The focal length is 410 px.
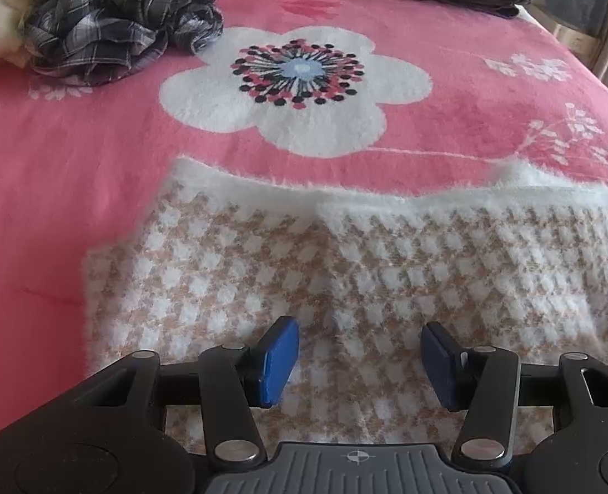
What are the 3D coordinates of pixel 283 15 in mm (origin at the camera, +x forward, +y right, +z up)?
(440, -31, 271)

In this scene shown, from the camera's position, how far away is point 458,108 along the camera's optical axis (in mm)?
340

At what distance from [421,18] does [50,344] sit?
0.551 metres

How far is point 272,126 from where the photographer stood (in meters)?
0.299

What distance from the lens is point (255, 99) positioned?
1.046ft

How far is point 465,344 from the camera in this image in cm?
14.9

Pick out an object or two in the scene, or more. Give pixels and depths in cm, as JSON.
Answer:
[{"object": "pink floral bed", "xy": [25, 212], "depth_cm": 21.9}]

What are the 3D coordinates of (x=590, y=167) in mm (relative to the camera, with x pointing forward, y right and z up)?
(309, 256, 72)

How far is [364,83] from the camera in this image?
1.152 feet

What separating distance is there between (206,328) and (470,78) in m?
0.369

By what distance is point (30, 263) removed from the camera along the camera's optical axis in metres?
0.199

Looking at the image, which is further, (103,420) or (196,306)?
(196,306)

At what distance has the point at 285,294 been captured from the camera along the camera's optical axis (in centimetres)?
16.3

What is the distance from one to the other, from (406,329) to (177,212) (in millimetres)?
104

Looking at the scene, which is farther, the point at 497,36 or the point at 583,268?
the point at 497,36

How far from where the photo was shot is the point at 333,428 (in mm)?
138

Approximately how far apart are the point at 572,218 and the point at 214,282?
169 millimetres

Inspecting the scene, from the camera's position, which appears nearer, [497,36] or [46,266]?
[46,266]
